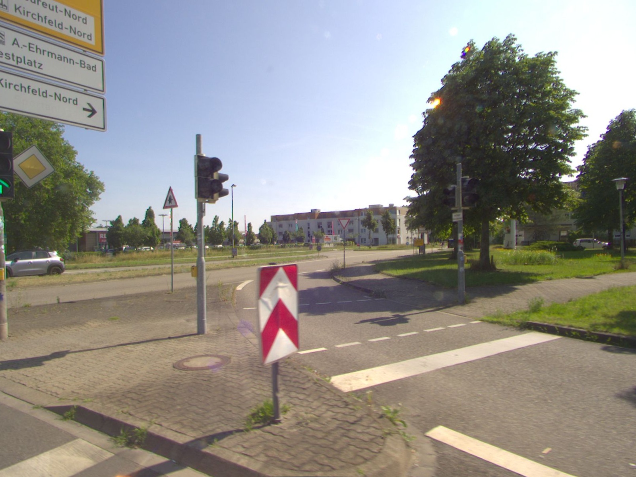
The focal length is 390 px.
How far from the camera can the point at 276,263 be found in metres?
32.1

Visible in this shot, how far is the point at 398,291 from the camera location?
1307 centimetres

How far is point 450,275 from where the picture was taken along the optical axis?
16.1 m

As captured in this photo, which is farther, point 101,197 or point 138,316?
point 101,197

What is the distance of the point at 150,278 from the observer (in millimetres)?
20043

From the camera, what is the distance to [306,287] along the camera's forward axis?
1549 cm

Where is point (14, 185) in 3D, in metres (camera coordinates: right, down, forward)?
(-5.34, -0.89, 6.70)

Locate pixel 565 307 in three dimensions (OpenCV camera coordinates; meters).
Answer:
(5.02, 1.35, 8.09)

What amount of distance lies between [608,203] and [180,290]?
35339mm

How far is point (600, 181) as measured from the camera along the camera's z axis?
3430cm

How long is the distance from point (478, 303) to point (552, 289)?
3.14 meters

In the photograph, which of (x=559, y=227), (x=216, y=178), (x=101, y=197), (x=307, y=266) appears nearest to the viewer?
(x=216, y=178)

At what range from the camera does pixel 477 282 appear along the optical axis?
45.8 ft

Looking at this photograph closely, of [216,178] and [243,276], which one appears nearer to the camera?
[216,178]

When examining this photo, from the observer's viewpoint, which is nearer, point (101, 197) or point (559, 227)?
point (101, 197)

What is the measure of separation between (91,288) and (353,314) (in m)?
11.6

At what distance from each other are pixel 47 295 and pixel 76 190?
3234 cm

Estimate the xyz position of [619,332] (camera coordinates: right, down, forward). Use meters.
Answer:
(4.87, 1.47, 6.46)

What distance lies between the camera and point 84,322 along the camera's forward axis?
7.98 meters

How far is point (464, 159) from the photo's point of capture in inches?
634

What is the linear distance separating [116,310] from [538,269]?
17.7 meters

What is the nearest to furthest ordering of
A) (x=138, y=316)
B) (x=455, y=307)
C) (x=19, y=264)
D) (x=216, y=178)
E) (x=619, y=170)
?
(x=216, y=178)
(x=138, y=316)
(x=455, y=307)
(x=19, y=264)
(x=619, y=170)

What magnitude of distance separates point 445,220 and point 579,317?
968 cm
